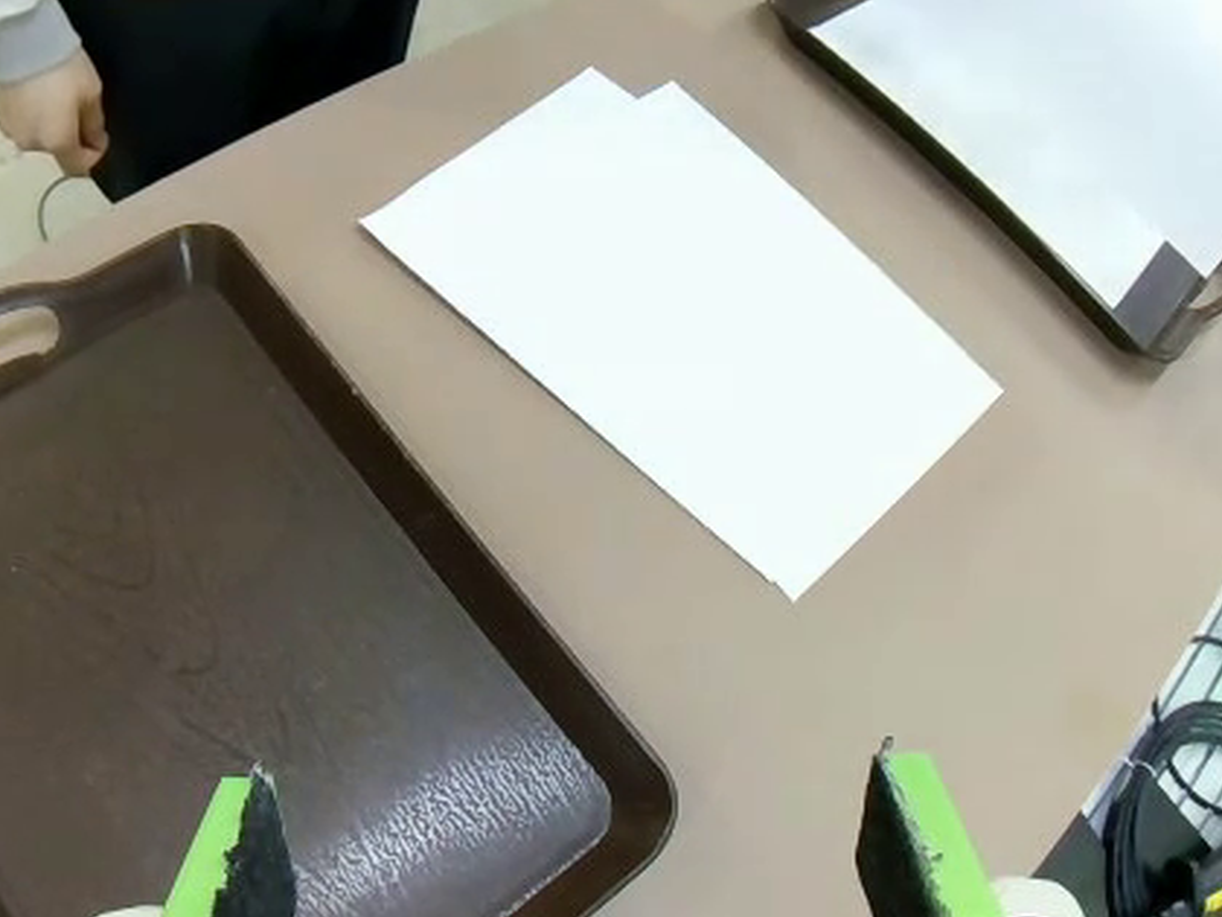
the paper near (x=615, y=237) overall length = 32.2 centimeters
distance camera to the paper near (x=615, y=237) = 60.2 centimeters
